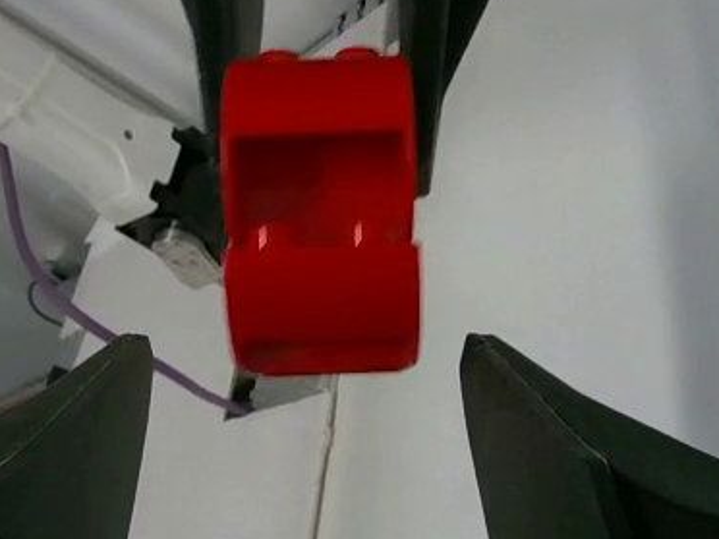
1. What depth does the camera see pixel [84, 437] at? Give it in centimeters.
10.3
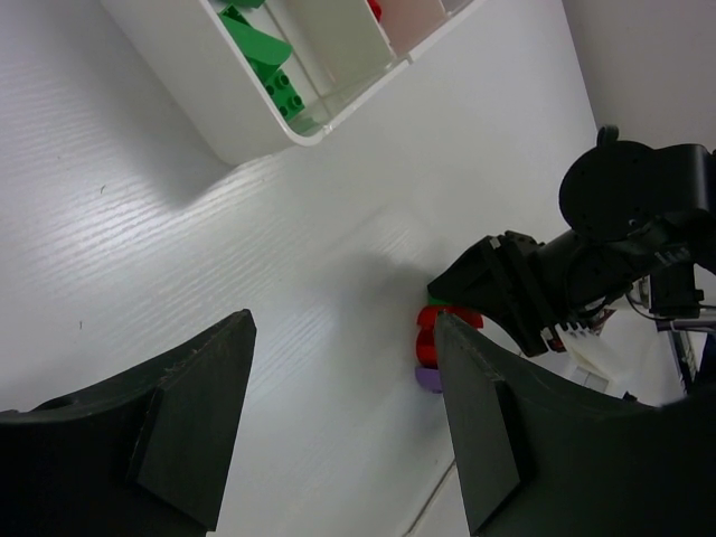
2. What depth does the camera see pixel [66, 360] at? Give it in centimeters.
22.3
